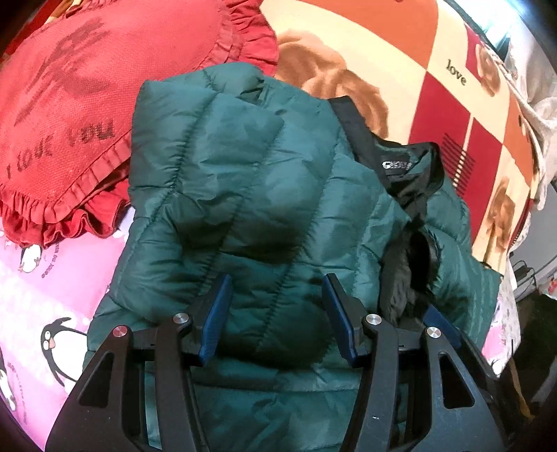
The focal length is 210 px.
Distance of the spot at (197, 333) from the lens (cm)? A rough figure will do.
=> 7 cm
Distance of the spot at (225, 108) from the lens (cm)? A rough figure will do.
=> 13 cm
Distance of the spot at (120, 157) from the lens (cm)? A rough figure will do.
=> 14 cm
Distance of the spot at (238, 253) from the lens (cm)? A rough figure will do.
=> 13 cm
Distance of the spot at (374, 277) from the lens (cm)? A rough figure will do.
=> 15 cm
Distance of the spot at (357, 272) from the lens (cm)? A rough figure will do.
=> 15 cm
